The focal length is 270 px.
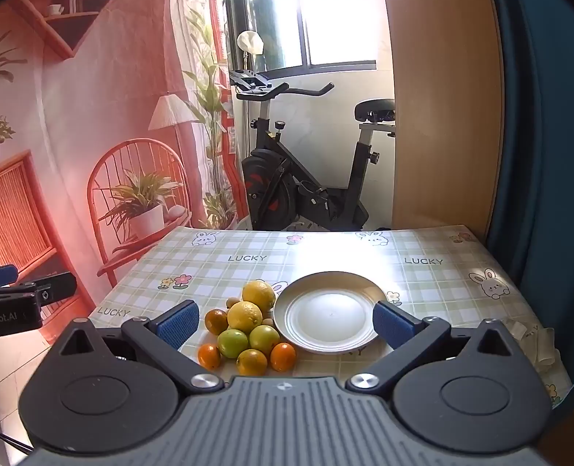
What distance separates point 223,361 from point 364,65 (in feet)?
4.83

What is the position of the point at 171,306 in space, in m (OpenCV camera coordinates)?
(-0.232, 0.148, 0.500)

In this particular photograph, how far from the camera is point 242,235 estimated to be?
2.443 feet

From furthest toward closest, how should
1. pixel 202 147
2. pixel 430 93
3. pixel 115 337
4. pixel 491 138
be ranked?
pixel 202 147 > pixel 430 93 > pixel 491 138 > pixel 115 337

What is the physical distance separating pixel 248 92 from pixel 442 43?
0.90 meters

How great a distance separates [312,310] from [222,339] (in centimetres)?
16.4

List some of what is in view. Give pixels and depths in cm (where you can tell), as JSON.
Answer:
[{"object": "checked tablecloth", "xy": [432, 287], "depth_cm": 46.6}, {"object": "empty white plate", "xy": [329, 311], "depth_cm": 45.1}, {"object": "exercise bike", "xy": [305, 178]}, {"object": "printed red backdrop", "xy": [103, 141], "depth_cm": 65.0}, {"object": "wooden panel", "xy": [443, 122], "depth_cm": 58.4}]

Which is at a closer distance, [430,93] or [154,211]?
[430,93]

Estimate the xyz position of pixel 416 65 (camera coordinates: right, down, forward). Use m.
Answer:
(0.337, -0.438, 0.556)

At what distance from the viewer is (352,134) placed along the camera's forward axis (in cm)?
140.2

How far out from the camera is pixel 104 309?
0.49 meters

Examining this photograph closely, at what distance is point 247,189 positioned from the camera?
5.189ft

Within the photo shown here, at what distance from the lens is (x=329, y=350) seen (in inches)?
13.89

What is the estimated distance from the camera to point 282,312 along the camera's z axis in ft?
1.47

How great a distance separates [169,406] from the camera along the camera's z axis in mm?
45

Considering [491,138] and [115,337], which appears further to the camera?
[491,138]

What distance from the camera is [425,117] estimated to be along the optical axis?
23.95 inches

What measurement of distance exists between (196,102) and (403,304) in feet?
3.35
